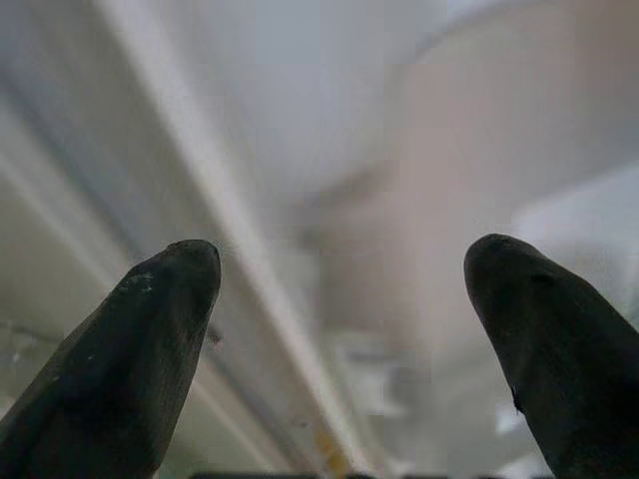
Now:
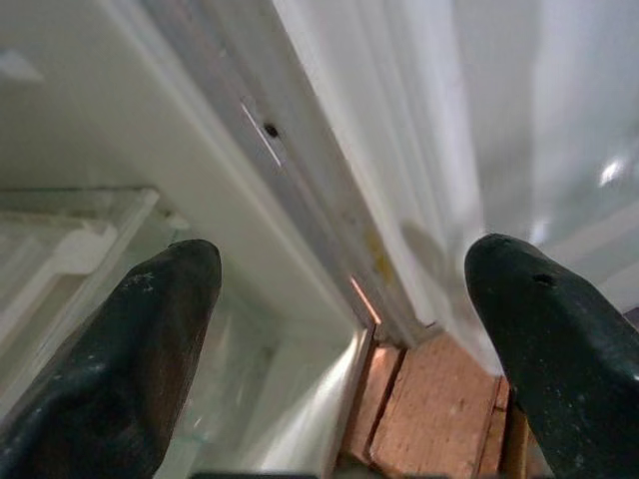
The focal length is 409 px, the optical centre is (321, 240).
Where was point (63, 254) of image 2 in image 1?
out of view
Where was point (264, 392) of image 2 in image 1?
out of view
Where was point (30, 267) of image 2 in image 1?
out of view
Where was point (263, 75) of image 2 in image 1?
hidden
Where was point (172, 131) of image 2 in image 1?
hidden
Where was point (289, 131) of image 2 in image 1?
hidden
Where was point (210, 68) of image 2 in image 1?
hidden
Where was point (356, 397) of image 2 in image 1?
out of view
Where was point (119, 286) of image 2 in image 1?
on the gripper
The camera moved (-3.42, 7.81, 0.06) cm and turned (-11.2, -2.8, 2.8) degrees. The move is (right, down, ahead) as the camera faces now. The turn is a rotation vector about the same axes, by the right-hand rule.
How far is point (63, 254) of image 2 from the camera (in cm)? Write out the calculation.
Match in image 1: out of view, so can't triangulate
Depth ≈ 24.7 cm
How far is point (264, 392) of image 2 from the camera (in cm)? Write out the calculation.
Match in image 1: out of view, so can't triangulate
Depth ≈ 42.2 cm
